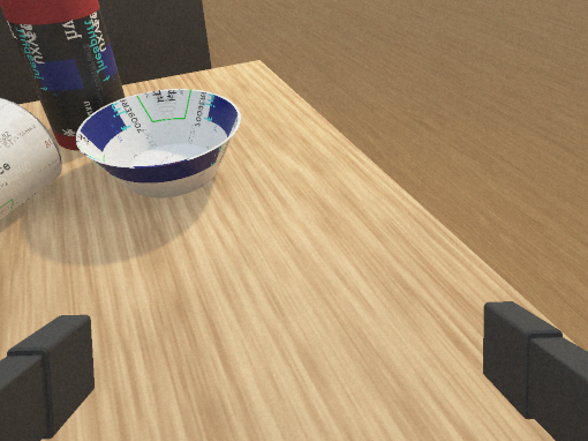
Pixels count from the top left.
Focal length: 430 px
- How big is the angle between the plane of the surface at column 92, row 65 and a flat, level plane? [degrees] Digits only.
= 90
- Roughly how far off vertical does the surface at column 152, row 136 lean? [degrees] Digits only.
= 28
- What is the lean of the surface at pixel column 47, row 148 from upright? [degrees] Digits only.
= 9
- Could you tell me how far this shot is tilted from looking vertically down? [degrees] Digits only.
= 49
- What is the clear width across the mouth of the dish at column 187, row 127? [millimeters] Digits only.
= 122
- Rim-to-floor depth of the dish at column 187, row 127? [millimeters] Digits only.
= 42
